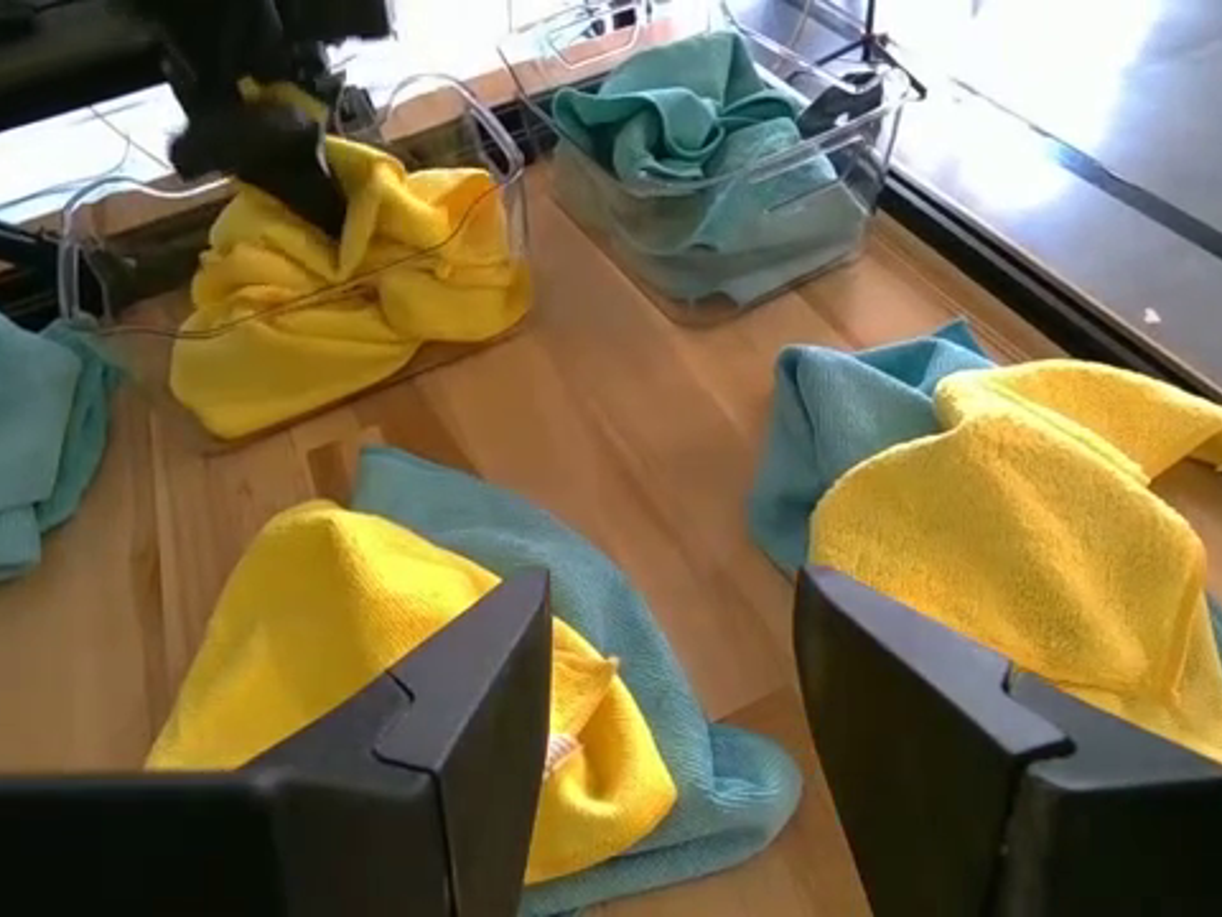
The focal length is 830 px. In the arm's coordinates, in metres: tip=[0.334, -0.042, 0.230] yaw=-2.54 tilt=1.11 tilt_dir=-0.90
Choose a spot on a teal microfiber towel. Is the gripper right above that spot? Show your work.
Teal microfiber towel: pixel (734, 773)
Spot straight below the gripper: below the picture
Error right in the picture ≈ 0.006 m
Error up in the picture ≈ 0.061 m
Picture right, in the arm's axes = (cos(yaw), sin(yaw)) = (cos(-2.54), sin(-2.54)) = (-0.824, -0.566)
Picture up, in the arm's axes = (-sin(yaw), cos(yaw)) = (0.566, -0.824)
Move = error right × picture right + error up × picture up = 0.006 × (-0.824, -0.566) + 0.061 × (0.566, -0.824) = (0.030, -0.054) m
New position = tip + move = (0.334, -0.042) + (0.030, -0.054) = (0.364, -0.096) m
Distance to move = √(0.030² + (-0.054)²) = 0.062 m
Lined up (within 0.02 m)? 0.062 ≥ 0.02, so no
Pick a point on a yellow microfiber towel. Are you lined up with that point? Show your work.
Yellow microfiber towel: pixel (344, 589)
Spot straight below the gripper: below the picture
Error right in the picture ≈ -0.142 m
Error up in the picture ≈ 0.125 m
Picture right, in the arm's axes = (cos(yaw), sin(yaw)) = (cos(-2.54), sin(-2.54)) = (-0.824, -0.566)
Picture up, in the arm's axes = (-sin(yaw), cos(yaw)) = (0.566, -0.824)
Move = error right × picture right + error up × picture up = -0.142 × (-0.824, -0.566) + 0.125 × (0.566, -0.824) = (0.188, -0.023) m
New position = tip + move = (0.334, -0.042) + (0.188, -0.023) = (0.522, -0.065) m
Distance to move = √(0.188² + (-0.023)²) = 0.189 m
Lined up (within 0.02 m)? 0.189 ≥ 0.02, so no
